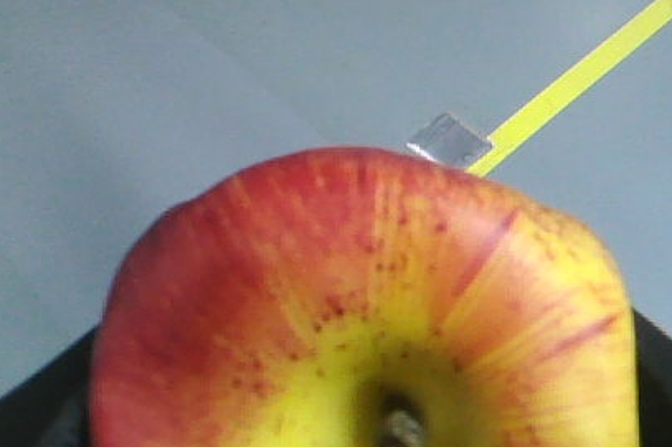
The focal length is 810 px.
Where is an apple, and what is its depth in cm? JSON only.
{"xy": [359, 347], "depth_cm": 9.5}
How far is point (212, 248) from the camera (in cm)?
9.6
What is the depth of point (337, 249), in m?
0.094
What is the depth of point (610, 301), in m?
0.097
